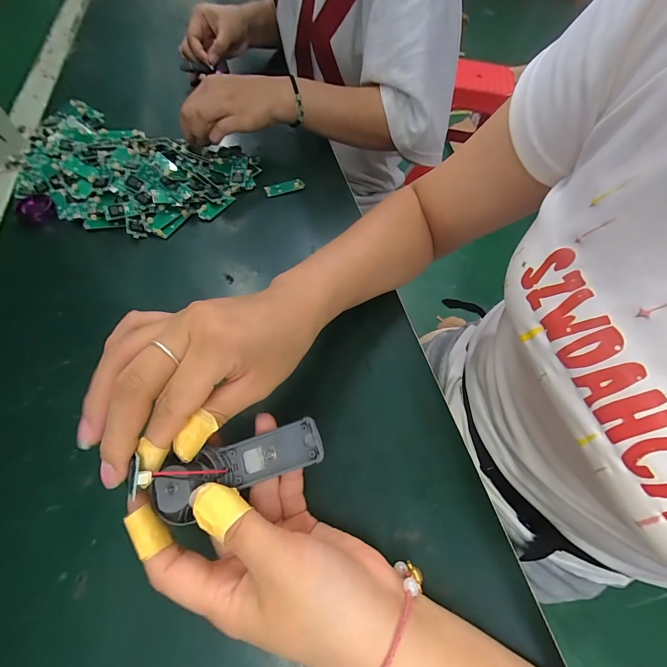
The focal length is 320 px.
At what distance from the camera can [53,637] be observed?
187 millimetres

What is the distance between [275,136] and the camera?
0.44m

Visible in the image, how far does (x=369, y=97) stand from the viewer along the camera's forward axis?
43.1 centimetres

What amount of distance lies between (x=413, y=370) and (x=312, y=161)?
1.061 feet

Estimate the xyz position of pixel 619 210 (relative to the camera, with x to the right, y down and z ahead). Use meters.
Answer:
(0.140, -0.060, 0.158)

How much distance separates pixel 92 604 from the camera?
0.20 m

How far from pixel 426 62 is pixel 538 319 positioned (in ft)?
1.16

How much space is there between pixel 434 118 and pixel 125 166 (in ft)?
1.24

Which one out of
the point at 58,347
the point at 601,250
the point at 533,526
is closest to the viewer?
the point at 601,250

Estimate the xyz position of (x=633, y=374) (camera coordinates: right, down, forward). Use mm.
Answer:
(142, 19, 153)

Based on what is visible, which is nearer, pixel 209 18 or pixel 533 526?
pixel 533 526

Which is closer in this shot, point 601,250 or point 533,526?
point 601,250

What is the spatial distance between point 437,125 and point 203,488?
1.598 ft

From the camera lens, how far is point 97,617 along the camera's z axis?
0.636ft

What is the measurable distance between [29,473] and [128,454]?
15.3cm

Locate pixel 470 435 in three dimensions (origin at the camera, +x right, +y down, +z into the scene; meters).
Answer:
(0.145, 0.107, 0.342)

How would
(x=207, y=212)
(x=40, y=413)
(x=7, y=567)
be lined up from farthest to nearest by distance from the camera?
(x=207, y=212), (x=40, y=413), (x=7, y=567)

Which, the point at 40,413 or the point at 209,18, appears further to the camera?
the point at 209,18

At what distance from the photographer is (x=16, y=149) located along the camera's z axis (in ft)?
1.34

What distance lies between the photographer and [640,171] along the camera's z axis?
15.2 cm

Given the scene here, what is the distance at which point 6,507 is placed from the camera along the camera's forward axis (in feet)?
0.71

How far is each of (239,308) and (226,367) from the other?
3.7cm

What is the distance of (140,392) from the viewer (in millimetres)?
145
